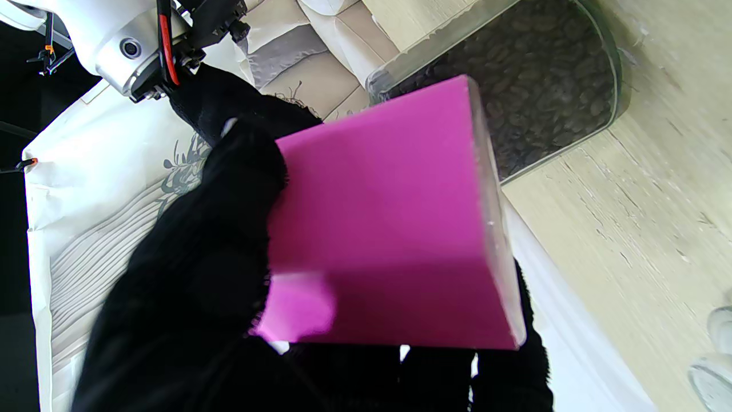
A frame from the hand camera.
Query: Need to know how much deeper the spot at pixel 673,45 is than the spot at pixel 161,246.
A. 120 mm
B. 75 mm
Result: B
Query: Which one is more in the foreground, the spot at pixel 351,279 or the spot at pixel 577,245?
A. the spot at pixel 577,245
B. the spot at pixel 351,279
Result: B
Query: How much distance lies between the spot at pixel 577,245 and the spot at pixel 278,157, point to point?
A. 246 mm
B. 391 mm
Result: B
